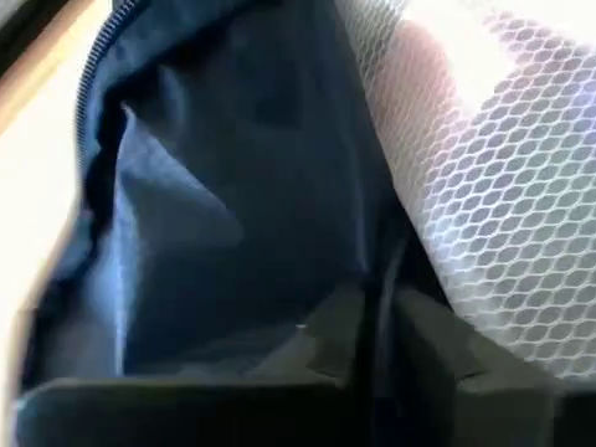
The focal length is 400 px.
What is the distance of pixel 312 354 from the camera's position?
0.06 meters

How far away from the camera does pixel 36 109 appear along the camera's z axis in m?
0.27

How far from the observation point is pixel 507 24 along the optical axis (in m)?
0.11

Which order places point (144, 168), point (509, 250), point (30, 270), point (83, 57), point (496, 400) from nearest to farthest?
point (496, 400) → point (509, 250) → point (144, 168) → point (30, 270) → point (83, 57)

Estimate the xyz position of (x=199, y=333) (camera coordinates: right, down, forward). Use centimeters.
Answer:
(-2.6, 2.9, 11.0)

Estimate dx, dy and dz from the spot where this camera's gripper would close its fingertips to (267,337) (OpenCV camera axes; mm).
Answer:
(-29, 10, 0)

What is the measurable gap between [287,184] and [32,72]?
0.27m

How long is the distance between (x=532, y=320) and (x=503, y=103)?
5.5 centimetres

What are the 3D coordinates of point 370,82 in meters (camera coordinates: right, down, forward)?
(0.023, -0.044, 0.124)

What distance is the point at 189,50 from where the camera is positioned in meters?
0.13

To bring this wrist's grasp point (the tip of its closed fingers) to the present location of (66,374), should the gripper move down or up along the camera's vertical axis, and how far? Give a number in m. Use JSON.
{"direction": "down", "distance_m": 0.039}

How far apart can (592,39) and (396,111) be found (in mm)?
52

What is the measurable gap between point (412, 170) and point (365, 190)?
1.5 cm

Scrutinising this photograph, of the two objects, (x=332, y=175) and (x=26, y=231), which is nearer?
(x=332, y=175)

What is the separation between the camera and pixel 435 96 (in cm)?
11.0

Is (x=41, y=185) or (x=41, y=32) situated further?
(x=41, y=32)

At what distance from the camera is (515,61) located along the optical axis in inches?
3.98

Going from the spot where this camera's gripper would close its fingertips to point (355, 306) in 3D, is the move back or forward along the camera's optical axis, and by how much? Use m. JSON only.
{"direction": "back", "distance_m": 0.022}

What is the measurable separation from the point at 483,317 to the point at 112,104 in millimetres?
130

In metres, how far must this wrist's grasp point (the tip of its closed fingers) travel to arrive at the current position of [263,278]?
0.03

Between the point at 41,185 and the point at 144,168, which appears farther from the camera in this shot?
the point at 41,185

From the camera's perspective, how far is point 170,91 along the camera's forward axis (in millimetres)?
125

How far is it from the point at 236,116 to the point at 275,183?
0.080 ft

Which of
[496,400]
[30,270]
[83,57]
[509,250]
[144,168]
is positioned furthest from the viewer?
[83,57]

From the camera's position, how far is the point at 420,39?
0.12 metres

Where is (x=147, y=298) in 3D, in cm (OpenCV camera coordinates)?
(-3.9, 2.0, 11.0)

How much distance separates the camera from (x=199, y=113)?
4.74 inches
